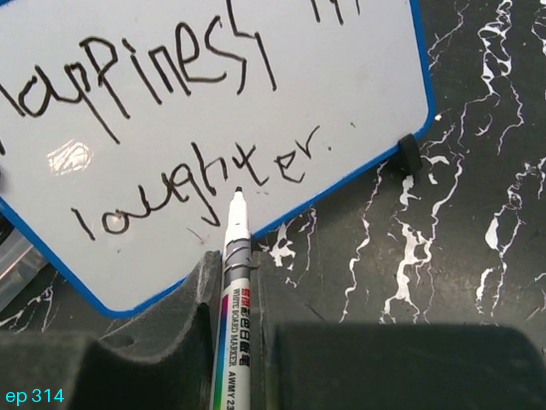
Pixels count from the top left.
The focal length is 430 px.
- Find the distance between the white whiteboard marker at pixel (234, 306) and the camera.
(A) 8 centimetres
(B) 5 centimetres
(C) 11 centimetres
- (C)
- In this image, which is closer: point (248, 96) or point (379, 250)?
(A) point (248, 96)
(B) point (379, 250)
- (A)
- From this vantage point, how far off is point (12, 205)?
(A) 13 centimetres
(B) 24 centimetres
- (B)
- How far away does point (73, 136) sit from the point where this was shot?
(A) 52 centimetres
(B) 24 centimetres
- (B)
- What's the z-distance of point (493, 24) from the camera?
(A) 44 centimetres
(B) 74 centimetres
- (A)
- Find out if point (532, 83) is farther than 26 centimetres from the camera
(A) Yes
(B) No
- (A)
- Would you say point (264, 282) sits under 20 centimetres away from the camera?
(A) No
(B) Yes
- (B)
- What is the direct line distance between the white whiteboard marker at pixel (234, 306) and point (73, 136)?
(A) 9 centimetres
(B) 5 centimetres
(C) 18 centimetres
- (C)
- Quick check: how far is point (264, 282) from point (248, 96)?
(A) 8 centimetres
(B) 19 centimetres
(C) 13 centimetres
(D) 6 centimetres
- (B)
